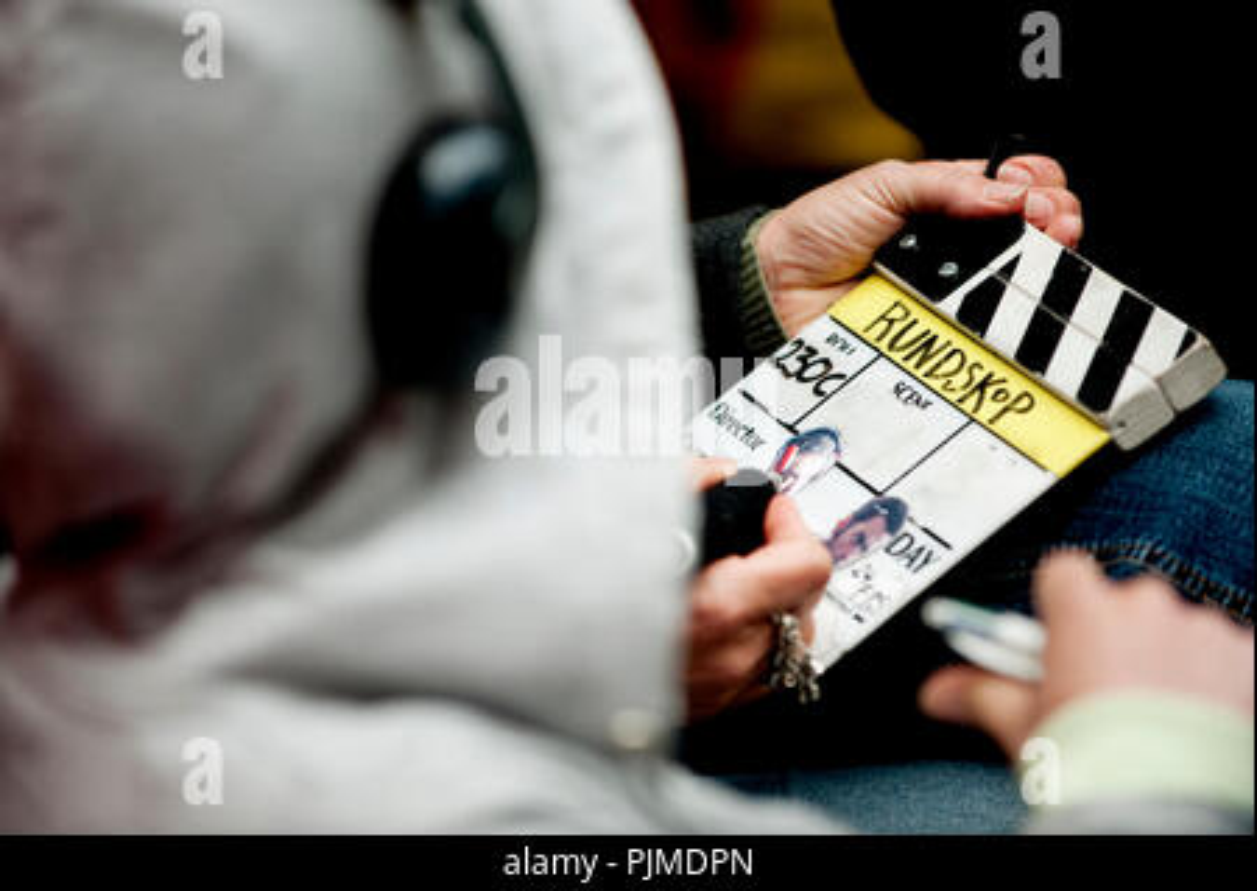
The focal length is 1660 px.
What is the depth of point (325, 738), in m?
0.540
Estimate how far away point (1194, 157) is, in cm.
100.4
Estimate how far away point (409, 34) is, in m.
0.516
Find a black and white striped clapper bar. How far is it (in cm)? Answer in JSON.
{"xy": [1057, 319], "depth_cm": 76.6}
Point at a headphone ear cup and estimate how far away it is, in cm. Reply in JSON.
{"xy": [448, 252], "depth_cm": 51.3}
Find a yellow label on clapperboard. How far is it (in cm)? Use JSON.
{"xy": [970, 375], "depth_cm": 76.3}
